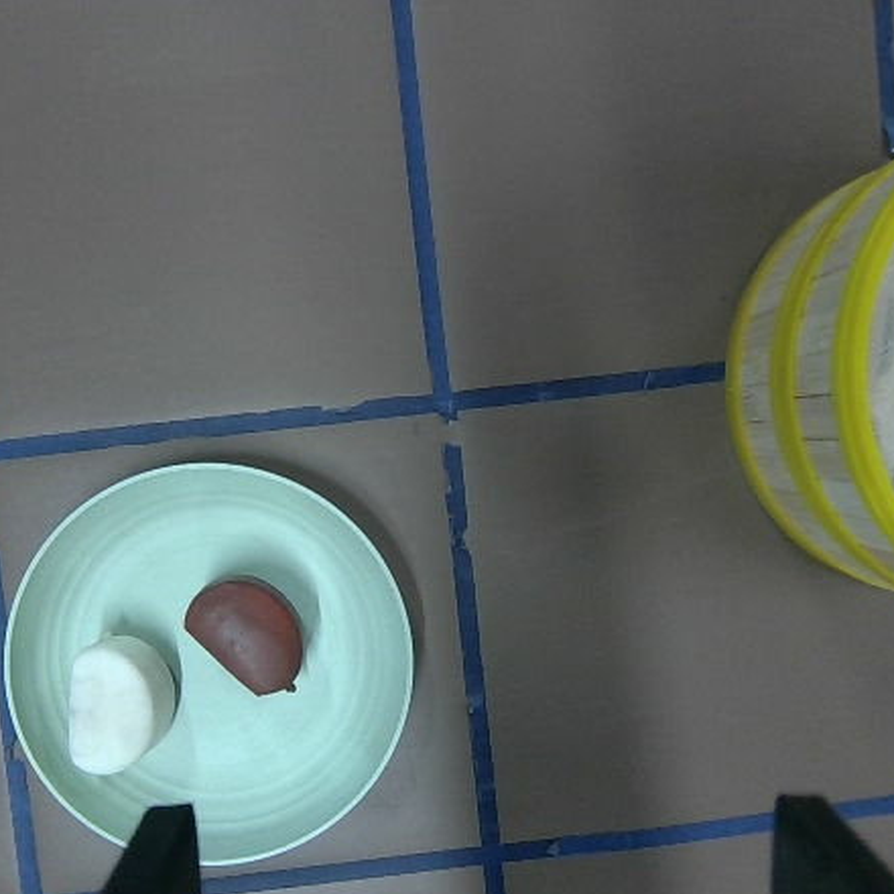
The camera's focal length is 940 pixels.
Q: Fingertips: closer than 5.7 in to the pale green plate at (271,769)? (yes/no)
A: No
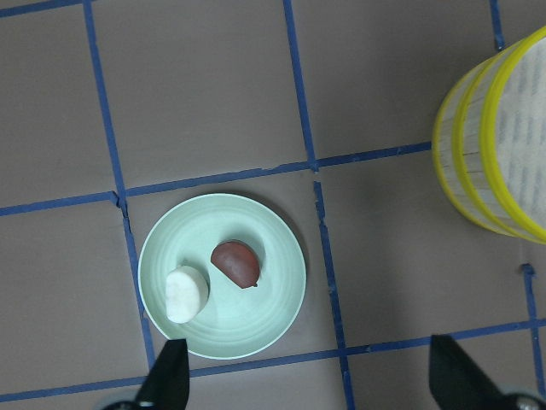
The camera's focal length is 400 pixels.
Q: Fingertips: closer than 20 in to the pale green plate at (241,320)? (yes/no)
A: Yes
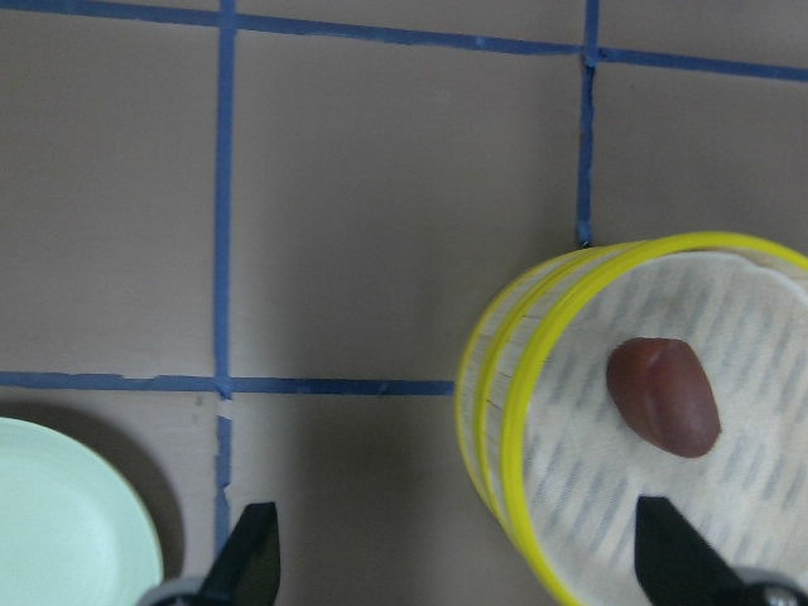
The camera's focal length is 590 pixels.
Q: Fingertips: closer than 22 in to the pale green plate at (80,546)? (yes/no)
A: Yes
